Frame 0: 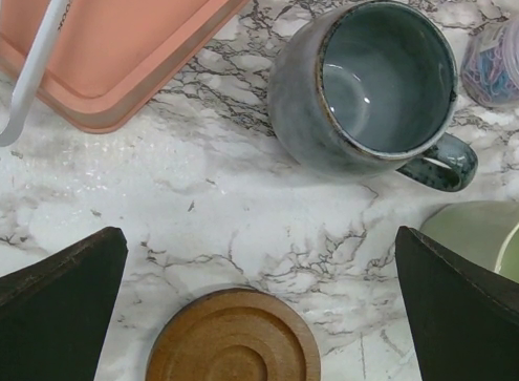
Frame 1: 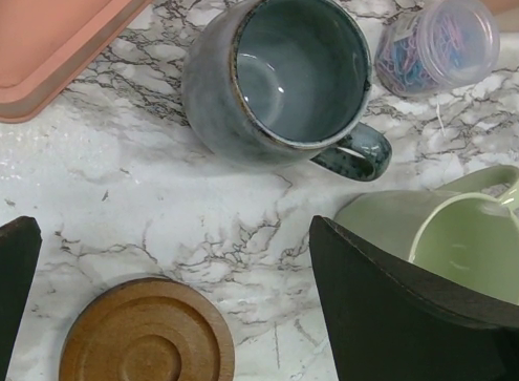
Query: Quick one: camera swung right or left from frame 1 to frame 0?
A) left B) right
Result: A)
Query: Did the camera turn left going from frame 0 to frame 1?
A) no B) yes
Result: A)
